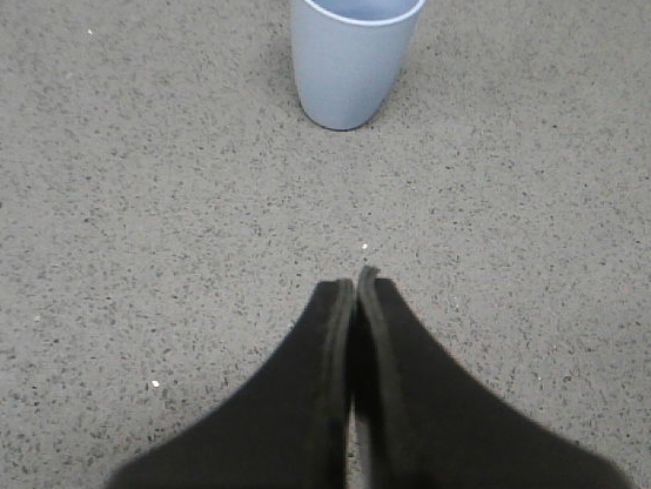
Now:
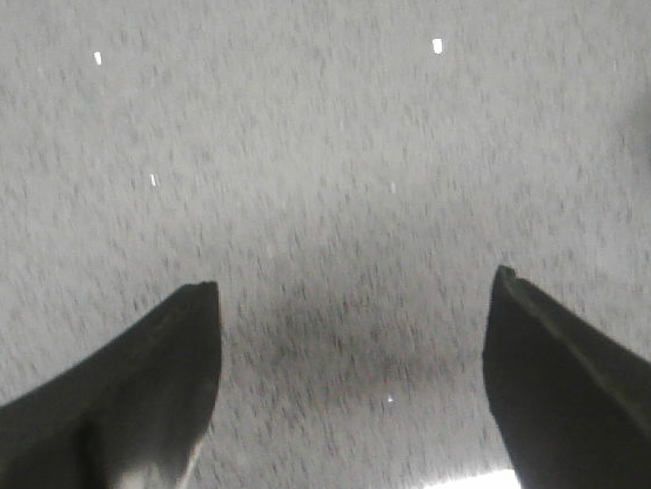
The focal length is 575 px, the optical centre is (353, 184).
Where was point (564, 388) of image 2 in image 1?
on the gripper
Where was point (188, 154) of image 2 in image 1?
[150, 77]
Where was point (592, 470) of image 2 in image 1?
on the gripper
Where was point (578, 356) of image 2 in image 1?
on the gripper
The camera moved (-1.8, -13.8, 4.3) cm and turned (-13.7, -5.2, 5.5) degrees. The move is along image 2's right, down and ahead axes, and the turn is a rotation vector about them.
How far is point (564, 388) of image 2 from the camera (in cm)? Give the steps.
In image 1: it moves with the camera, so can't triangulate
Depth by eye ≈ 8.5 cm
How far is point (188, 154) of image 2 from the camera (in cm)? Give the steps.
In image 1: (150, 77)
Lens distortion: small
With the camera's turn undone = (150, 77) rotated by (13.7, 5.2, -5.5) degrees = (178, -50)
Shift in y = -50 - 154 = -204 px
Pixels from centre = -50 - 184 = -234 px
Depth = (focal length × move down - pixels from centre × move ahead) / shift = (575 × (-13.8) - (-234) × 4.3) / (-204) = (-7935 - (-1006.2)) / (-204) = -6928.8 / (-204) = 34.0 cm
